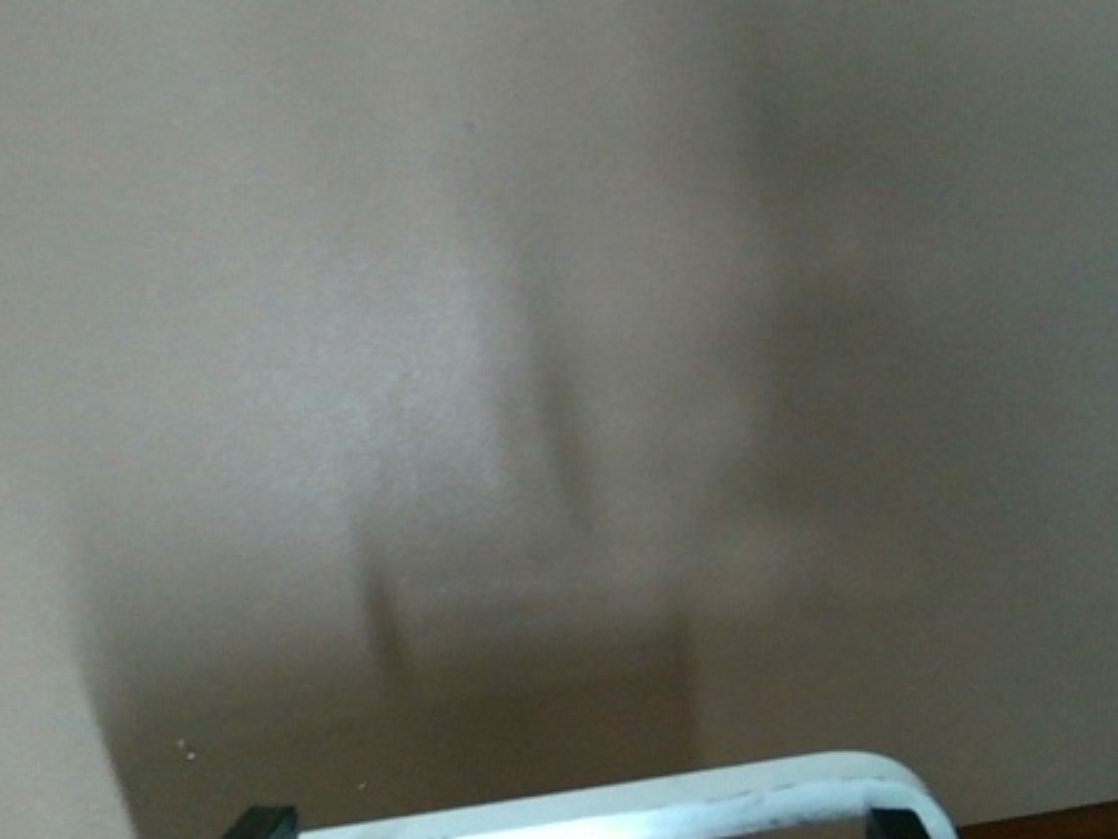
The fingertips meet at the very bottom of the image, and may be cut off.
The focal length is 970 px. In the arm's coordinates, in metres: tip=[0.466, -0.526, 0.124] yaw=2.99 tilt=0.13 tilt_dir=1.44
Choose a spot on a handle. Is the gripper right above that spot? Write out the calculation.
Handle: pixel (591, 827)
Where the gripper would land: (584, 833)
Offset right in the image ≈ 0.001 m
Offset up in the image ≈ 0.002 m
Image right, in the arm's axes = (cos(yaw), sin(yaw)) = (cos(2.99), sin(2.99)) = (-0.989, 0.151)
Image up, in the arm's axes = (-sin(yaw), cos(yaw)) = (-0.151, -0.989)
Move = offset right × image right + offset up × image up = 0.001 × (-0.989, 0.151) + 0.002 × (-0.151, -0.989) = (-0.001, -0.002) m
Target = tip + move = (0.466, -0.526) + (-0.001, -0.002) = (0.465, -0.528) m
Distance to move = √((-0.001)² + (-0.002)²) = 0.002 m
Lined up (within 0.02 m)? 0.002 < 0.02, so yes
